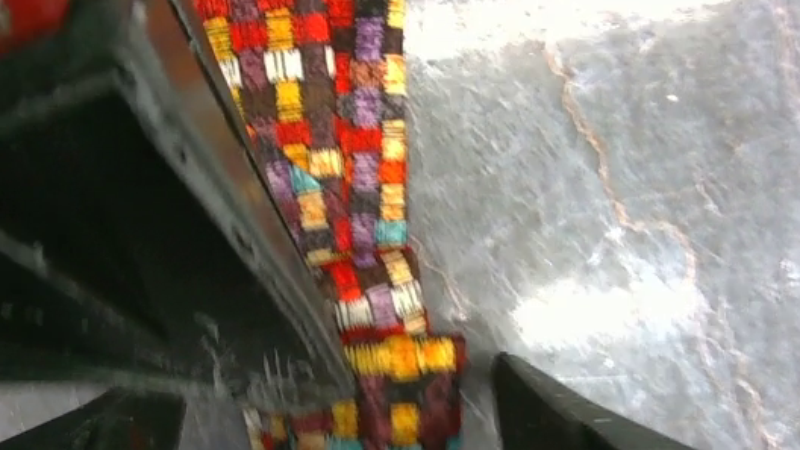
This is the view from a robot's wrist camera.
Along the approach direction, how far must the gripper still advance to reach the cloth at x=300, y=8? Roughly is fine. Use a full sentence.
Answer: The fingertips would come level with the cloth at x=300, y=8 after a forward move of 5 centimetres.
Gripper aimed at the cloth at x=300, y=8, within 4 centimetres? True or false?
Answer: false
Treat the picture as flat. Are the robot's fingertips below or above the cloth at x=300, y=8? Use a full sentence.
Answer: In the picture, the robot's fingertips are below the cloth at x=300, y=8.
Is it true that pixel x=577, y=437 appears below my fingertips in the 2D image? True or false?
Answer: True.
